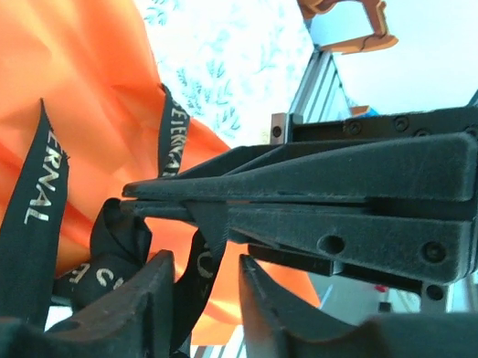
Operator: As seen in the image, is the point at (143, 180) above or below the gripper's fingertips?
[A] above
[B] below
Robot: A
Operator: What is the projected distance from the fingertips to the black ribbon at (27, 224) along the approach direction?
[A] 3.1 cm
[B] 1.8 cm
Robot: B
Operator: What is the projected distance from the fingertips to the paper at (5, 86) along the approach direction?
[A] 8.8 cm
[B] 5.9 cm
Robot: B
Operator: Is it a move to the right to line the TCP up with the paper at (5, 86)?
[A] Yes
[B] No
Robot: B
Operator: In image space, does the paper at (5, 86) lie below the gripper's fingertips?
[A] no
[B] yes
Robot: A
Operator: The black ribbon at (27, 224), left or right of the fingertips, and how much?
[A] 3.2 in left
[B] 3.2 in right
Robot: A
